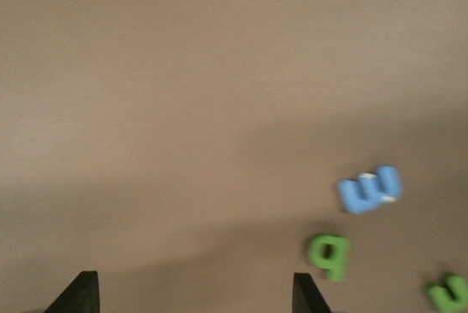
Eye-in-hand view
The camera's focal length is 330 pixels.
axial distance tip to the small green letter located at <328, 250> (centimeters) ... 7
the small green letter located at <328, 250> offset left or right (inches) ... 4 to the right
